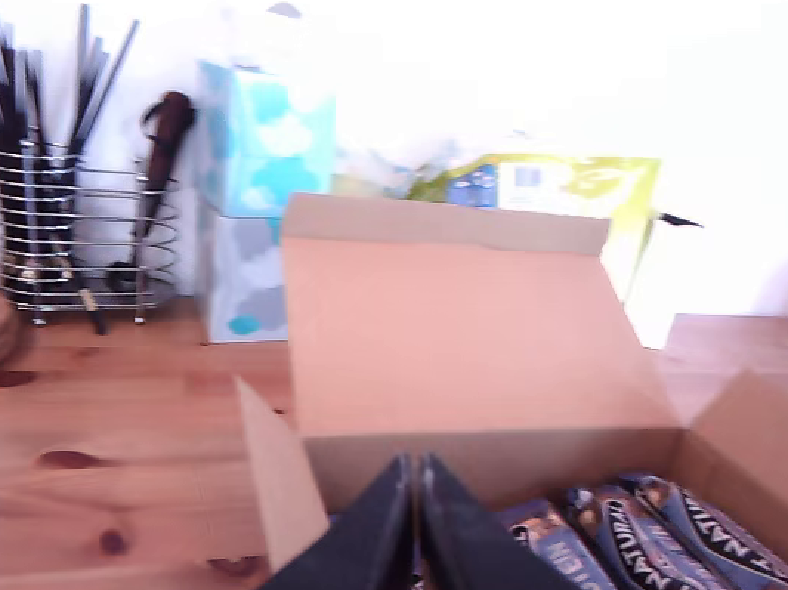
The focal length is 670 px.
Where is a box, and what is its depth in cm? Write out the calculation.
Location: (266, 126)
Edge pixels: (261, 218), (268, 74)
Size in the image = √((268 - 261)² + (218 - 74)²) = 144 px
Real size ≈ 11.9 cm
Depth = focal length · real size / size in the image = 670 · 11.9 / 144 = 55.4 cm
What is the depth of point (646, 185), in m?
0.699
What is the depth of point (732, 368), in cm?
75.3
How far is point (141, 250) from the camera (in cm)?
65.1
